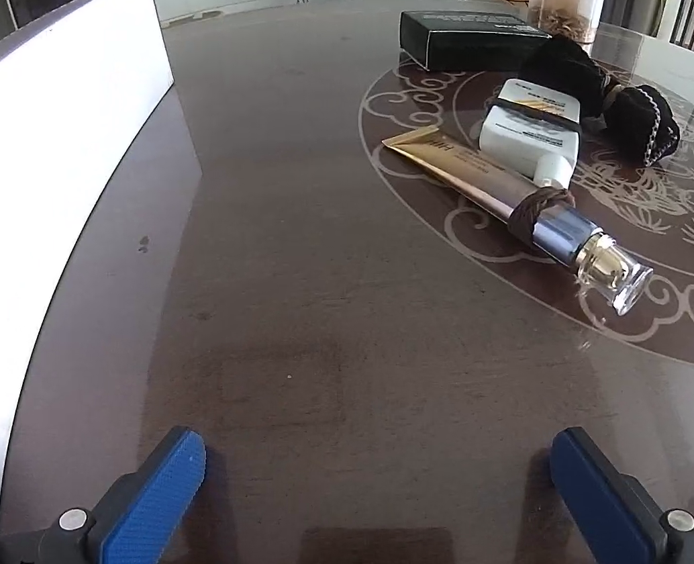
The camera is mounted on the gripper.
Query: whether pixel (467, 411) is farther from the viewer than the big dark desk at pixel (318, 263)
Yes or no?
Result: No.
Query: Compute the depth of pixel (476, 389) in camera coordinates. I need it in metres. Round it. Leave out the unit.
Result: 0.12
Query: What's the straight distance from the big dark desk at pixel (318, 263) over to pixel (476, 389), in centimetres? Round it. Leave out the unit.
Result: 7
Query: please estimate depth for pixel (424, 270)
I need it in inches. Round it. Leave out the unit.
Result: 6
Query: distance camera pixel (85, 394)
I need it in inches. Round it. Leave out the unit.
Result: 5
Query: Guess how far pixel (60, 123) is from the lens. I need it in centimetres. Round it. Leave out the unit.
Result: 16
